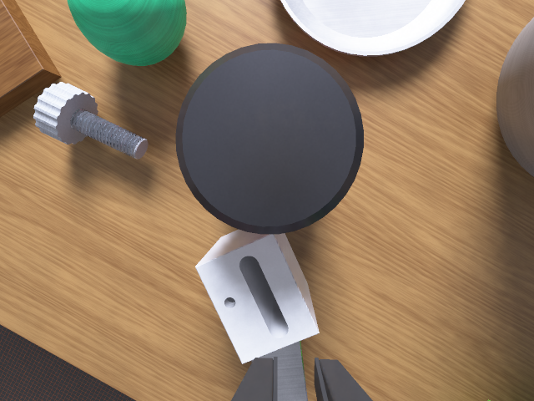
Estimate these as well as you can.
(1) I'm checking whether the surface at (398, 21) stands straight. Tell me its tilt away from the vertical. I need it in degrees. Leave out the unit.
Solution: 90
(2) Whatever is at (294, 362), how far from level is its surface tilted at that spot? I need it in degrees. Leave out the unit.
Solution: 0
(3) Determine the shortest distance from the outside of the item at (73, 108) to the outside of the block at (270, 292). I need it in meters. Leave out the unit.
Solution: 0.08
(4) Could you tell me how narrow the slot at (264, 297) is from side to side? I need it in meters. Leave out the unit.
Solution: 0.01
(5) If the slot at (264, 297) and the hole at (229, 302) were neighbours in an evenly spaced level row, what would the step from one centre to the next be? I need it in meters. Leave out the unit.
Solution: 0.02
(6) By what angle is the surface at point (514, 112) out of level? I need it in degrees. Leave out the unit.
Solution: 79
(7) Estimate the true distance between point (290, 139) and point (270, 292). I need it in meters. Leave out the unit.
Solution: 0.13
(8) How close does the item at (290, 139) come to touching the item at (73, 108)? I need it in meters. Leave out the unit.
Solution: 0.05
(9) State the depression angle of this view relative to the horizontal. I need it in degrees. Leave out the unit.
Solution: 84
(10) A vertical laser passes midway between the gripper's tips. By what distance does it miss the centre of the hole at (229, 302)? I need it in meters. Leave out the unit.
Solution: 0.03
